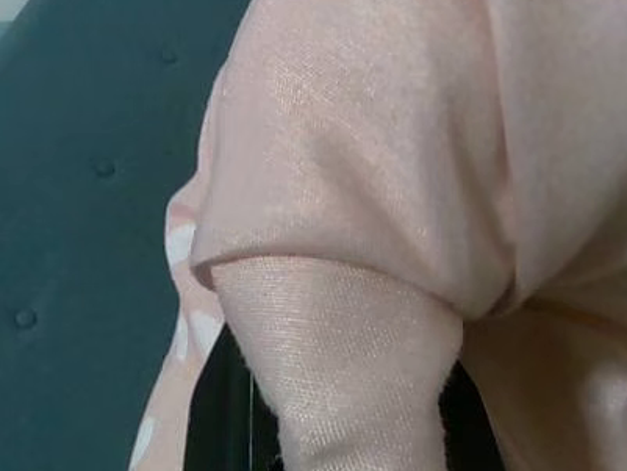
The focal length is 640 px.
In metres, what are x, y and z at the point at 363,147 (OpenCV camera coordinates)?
(0.005, -0.009, 0.068)

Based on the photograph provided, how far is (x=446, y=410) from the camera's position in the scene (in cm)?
7.2

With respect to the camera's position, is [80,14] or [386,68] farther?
[80,14]

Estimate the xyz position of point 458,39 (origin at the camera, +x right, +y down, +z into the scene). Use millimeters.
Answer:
(15, -21, 67)

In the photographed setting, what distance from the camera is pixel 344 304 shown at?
0.07 metres

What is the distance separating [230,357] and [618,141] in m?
0.05

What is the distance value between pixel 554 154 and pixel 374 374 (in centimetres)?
3.0

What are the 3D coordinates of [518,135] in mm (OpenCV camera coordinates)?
(22, -11, 69)

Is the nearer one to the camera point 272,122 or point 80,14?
point 272,122

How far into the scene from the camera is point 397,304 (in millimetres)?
67

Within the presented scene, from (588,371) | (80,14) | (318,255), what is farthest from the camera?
(80,14)

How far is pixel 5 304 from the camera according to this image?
0.70 m

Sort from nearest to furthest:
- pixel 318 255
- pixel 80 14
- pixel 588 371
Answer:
pixel 318 255, pixel 588 371, pixel 80 14

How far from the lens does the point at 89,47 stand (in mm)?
849

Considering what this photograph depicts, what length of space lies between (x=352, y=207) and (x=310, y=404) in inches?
0.79

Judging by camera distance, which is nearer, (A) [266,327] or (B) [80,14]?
(A) [266,327]

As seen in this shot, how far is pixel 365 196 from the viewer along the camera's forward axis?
2.65 inches

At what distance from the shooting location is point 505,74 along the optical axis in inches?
2.63

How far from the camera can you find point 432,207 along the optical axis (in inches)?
2.62

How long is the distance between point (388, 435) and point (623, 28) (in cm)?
4.7

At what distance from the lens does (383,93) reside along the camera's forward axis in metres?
0.07
